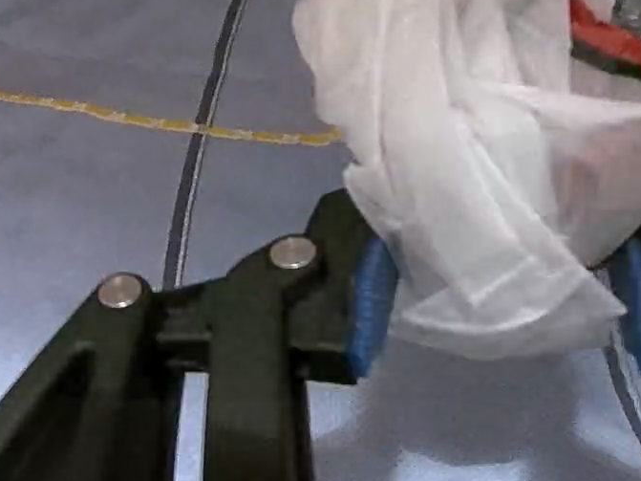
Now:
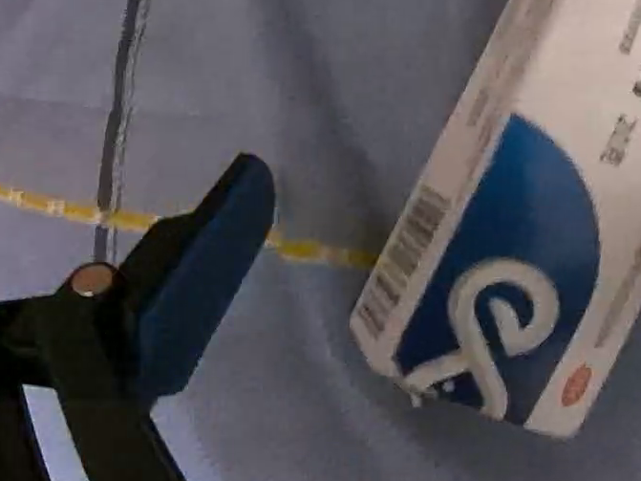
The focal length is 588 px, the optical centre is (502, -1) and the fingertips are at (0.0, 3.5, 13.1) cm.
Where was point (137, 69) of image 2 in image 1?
[231, 54]
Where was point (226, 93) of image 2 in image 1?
[294, 72]
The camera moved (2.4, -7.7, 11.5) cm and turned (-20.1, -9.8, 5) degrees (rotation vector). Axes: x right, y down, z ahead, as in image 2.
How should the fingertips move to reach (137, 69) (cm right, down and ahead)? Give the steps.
In image 1: (231, 54)
Lens distortion: large, but it mostly cancels out here
Corrected for the turn = (231, 54) rotated by (20.1, 9.8, -5) degrees = (338, -134)
Parallax in y = -134 - 69 = -203 px
Pixels from centre = -134 - (-1) = -133 px
Depth = (focal length · move down - pixels from centre · move ahead) / parallax = (588 · (-7.7) - (-133) · 11.5) / (-203) = (-4527.6 - (-1529.5)) / (-203) = -2998.1 / (-203) = 14.8 cm
Right of the camera ≈ -10.7 cm
Down from the camera ≈ 2.1 cm
From the fingertips = (right, down, depth) - fingertips = (-10.7, 2.1, 14.8) - (0.0, 3.5, 13.1) = (-10.7, -1.4, 1.7) cm
Between the fingers? no
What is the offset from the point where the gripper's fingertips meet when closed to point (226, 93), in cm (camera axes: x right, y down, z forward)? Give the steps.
In image 1: (294, 72)
Lens distortion: large, but it mostly cancels out here
Corrected for the turn = (294, 72) rotated by (20.1, 9.8, -5) degrees = (398, -123)
Parallax in y = -123 - 93 = -216 px
Pixels from centre = -123 - (-1) = -122 px
Depth = (focal length · move down - pixels from centre · move ahead) / parallax = (588 · (-7.7) - (-122) · 11.5) / (-216) = (-4527.6 - (-1403)) / (-216) = -3124.6 / (-216) = 14.5 cm
Right of the camera ≈ -7.4 cm
Down from the camera ≈ 2.5 cm
From the fingertips = (right, down, depth) - fingertips = (-7.4, 2.5, 14.5) - (0.0, 3.5, 13.1) = (-7.4, -1.0, 1.4) cm
Between the fingers? no
